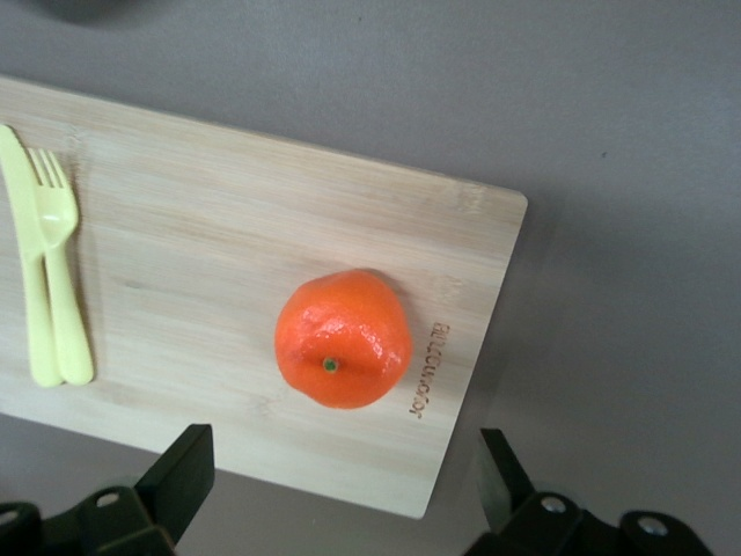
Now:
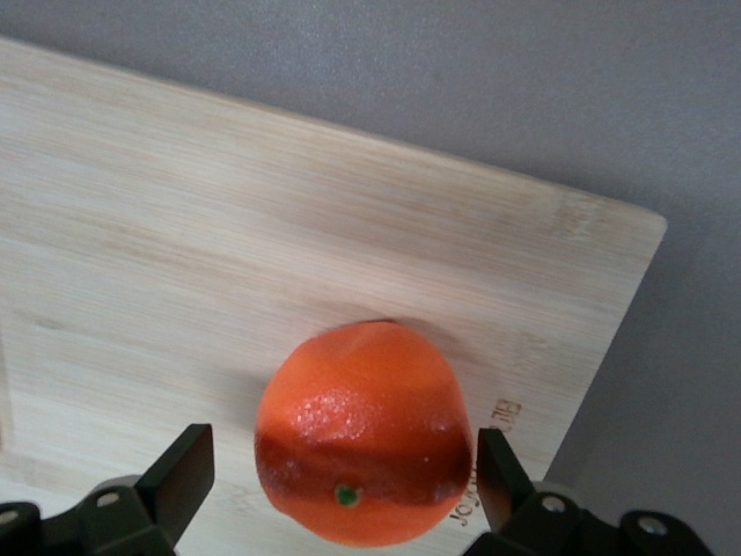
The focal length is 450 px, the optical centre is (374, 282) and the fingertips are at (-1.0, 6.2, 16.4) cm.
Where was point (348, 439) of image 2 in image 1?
[329, 333]
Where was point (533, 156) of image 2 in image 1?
[445, 162]
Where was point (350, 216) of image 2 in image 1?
[330, 203]
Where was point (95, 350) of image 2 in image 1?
[164, 302]
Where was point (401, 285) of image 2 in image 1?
[364, 247]
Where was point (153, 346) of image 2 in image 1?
[203, 297]
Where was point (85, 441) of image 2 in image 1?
[155, 369]
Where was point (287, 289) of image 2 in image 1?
[292, 253]
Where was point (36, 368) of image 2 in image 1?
[124, 317]
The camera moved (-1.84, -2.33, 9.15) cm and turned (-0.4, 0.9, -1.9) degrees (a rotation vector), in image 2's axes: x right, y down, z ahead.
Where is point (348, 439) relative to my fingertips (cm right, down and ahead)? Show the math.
Match in image 1: (329, 333)
Lens distortion: small
Without the rotation = (329, 333) rotated by (0.4, -0.9, 1.9) degrees = (320, 328)
Disparity in y = 328 - 439 = -111 px
Pixels from centre = 328 - 282 = 46 px
Depth = (focal length × move down - pixels from centre × move ahead) / disparity = (450 × (-2.33) - 46 × 9.15) / (-111) = (-1048.5 - 420.9) / (-111) = -1469.4 / (-111) = 13.2 cm
Right of the camera = (x - centre x) × depth / focal length = (348 - 374) × 13.2 / 450 = -0.8 cm
Down from the camera = (y - centre y) × depth / focal length = (439 - 282) × 13.2 / 450 = 4.6 cm
Offset = (right, down, depth) - fingertips = (-0.8, 4.6, 13.2) - (-1.0, 6.2, 16.4) = (0.2, -1.6, -3.2) cm
Would the fingertips close on that exact spot? no
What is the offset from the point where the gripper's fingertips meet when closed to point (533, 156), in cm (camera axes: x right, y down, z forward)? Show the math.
Match in image 1: (445, 162)
Lens distortion: small
Without the rotation = (445, 162) rotated by (0.4, -0.9, 1.9) degrees = (442, 161)
Disparity in x = 442 - 533 = -91 px
Pixels from centre = 442 - 374 = 68 px
Depth = (focal length × move right - pixels from centre × move ahead) / disparity = (450 × (-1.84) - 68 × 9.15) / (-91) = (-828 - 622.2) / (-91) = -1450.2 / (-91) = 15.9 cm
Right of the camera = (x - centre x) × depth / focal length = (533 - 374) × 15.9 / 450 = 5.6 cm
Down from the camera = (y - centre y) × depth / focal length = (156 - 282) × 15.9 / 450 = -4.5 cm
Offset = (right, down, depth) - fingertips = (5.6, -4.5, 15.9) - (-1.0, 6.2, 16.4) = (6.6, -10.7, -0.5) cm
Would the fingertips close on that exact spot? no
